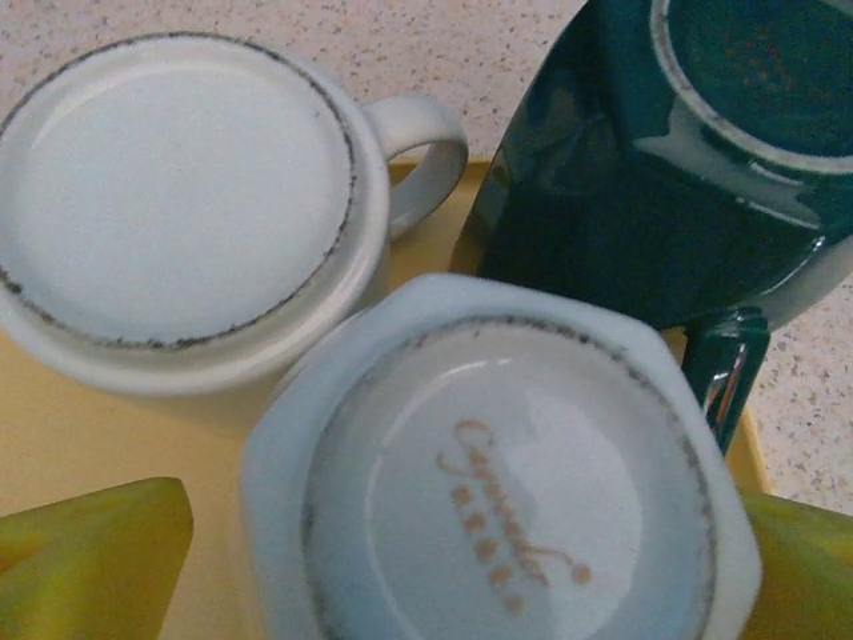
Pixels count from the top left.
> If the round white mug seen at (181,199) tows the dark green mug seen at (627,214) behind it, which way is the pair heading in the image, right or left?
left
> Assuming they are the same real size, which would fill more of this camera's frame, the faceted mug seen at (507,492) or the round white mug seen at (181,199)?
the faceted mug
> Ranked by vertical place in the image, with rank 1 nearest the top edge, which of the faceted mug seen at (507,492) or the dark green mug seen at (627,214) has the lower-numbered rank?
the dark green mug
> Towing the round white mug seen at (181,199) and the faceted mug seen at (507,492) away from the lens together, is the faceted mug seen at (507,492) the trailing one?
yes
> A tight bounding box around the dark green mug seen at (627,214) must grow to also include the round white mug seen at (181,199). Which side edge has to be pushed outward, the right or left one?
left
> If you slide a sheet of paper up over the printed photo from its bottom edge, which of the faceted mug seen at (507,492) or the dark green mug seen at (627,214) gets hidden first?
the faceted mug
